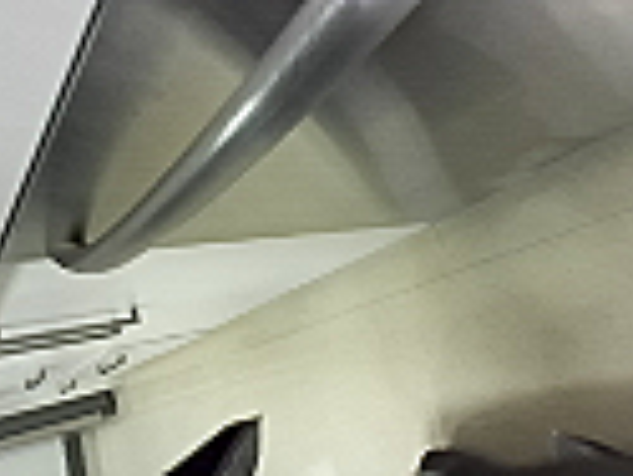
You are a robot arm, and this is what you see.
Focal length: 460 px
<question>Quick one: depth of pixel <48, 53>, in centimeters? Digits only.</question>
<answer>18.4</answer>
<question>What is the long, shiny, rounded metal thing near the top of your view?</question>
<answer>A metal bar handle</answer>
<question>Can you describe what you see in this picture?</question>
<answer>A tilted, blurry view shows a shiny steel surface with a large bar handle, white fronts with metal bars at the lower left, a pale beige surface, and dark gripper parts along the bottom edge.</answer>
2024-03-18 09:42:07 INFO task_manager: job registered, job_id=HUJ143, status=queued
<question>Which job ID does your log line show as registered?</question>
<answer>HUJ143</answer>
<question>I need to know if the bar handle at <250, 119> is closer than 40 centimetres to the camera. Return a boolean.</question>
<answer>True</answer>
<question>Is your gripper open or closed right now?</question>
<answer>Open</answer>
